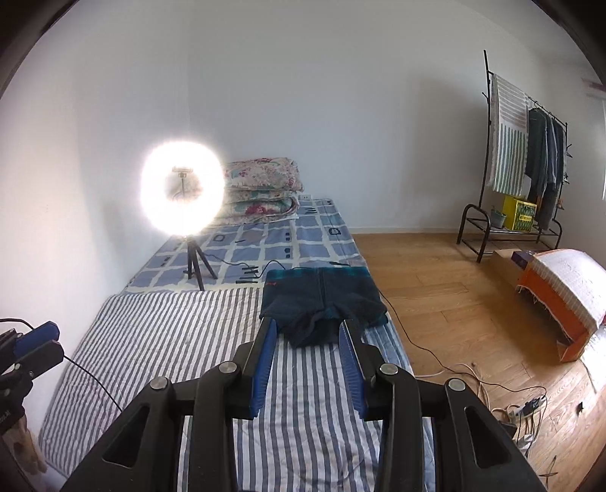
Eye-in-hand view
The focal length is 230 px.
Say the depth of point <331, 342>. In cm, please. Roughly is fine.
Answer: 52 cm
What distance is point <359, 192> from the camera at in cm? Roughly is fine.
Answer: 169 cm
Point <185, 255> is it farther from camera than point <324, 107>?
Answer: no
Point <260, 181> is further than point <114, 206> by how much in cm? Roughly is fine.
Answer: 42 cm
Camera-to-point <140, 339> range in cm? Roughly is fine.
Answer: 51 cm
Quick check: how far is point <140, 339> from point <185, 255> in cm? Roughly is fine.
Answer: 51 cm
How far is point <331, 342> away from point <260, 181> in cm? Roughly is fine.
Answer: 89 cm
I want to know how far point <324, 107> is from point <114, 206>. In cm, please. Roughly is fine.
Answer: 141 cm
